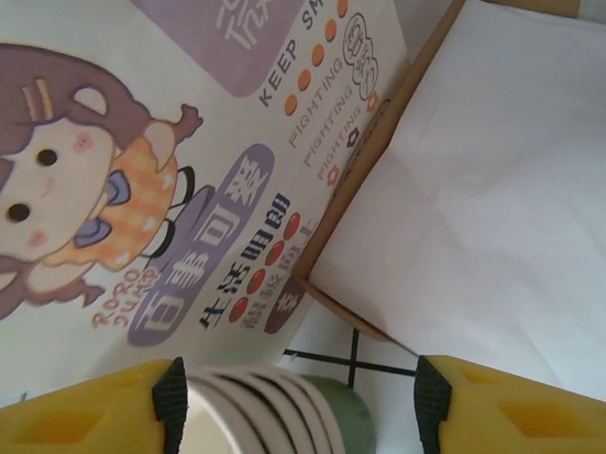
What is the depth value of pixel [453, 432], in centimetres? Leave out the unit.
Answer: 7.4
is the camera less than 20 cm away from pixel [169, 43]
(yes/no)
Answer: yes
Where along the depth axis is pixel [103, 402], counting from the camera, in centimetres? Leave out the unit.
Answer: 7.0
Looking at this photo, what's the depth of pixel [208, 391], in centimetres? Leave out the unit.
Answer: 13.5
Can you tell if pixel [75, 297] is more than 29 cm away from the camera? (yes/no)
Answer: no
